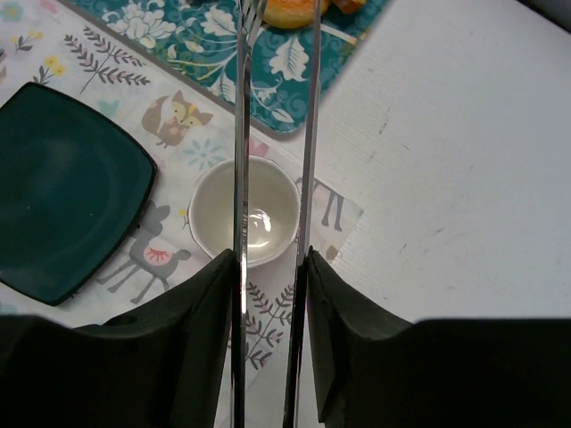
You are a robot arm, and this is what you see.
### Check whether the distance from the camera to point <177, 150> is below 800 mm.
yes

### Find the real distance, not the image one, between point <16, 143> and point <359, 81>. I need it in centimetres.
36.6 cm

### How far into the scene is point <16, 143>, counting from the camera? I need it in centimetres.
35.1 cm

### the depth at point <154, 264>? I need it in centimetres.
35.2 cm

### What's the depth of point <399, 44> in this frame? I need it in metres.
0.398 m

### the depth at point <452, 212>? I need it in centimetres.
37.2 cm

